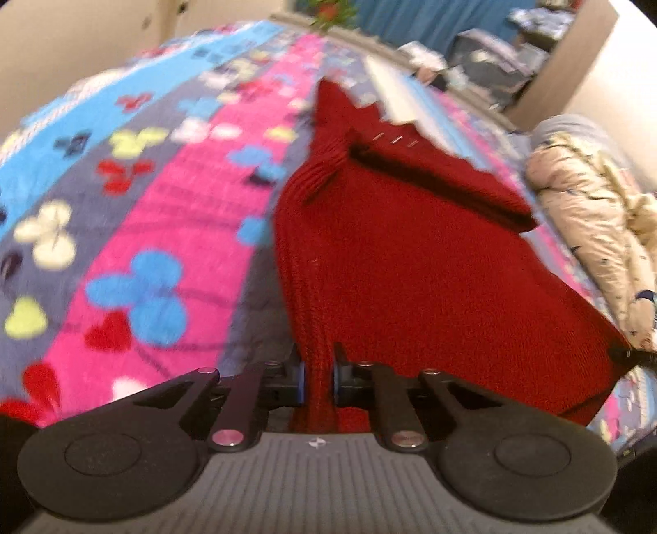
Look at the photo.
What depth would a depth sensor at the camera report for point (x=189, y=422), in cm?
6.7 cm
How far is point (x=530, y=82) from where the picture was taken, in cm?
159.5 cm
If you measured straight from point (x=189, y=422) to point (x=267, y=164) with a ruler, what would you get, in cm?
31.0 cm
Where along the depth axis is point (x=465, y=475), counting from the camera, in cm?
4.5 cm
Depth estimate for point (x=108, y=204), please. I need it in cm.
21.0 cm
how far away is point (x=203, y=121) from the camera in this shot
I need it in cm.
34.3 cm
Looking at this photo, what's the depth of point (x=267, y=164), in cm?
32.9 cm
